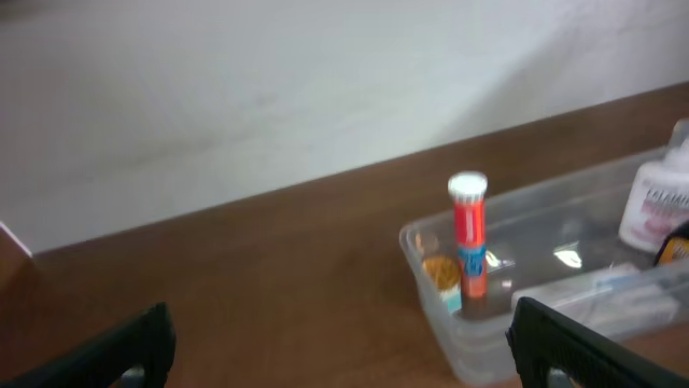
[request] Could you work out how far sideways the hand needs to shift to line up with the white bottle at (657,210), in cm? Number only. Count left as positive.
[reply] -31.9
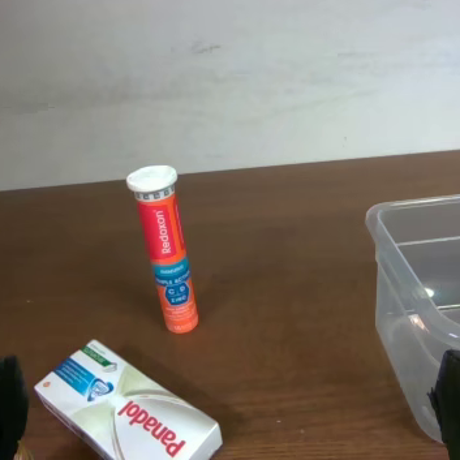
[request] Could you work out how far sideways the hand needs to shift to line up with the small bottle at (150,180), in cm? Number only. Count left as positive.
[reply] +5.4
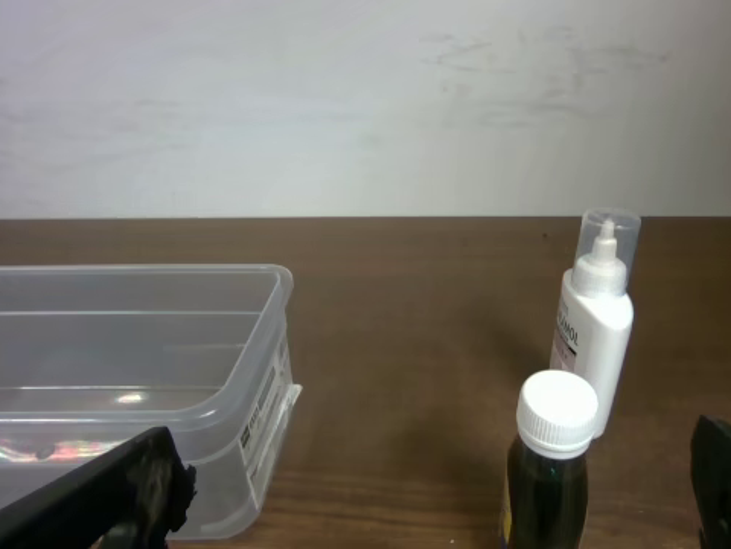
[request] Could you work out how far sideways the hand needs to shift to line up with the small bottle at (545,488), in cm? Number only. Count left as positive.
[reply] -5.1
